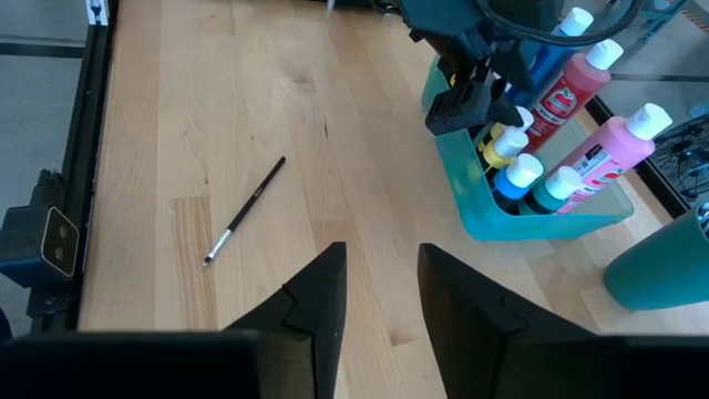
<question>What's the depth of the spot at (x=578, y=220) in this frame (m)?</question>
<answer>Roughly 0.381 meters</answer>
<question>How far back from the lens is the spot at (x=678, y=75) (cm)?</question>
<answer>Roughly 290.0 centimeters</answer>
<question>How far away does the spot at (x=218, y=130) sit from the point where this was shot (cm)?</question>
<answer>Roughly 39.9 centimeters</answer>
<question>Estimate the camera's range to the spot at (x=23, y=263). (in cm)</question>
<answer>Roughly 23.4 centimeters</answer>
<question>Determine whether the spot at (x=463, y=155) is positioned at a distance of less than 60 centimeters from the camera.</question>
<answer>Yes</answer>
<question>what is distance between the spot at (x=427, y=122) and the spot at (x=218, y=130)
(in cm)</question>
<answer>Roughly 22.8 centimeters</answer>
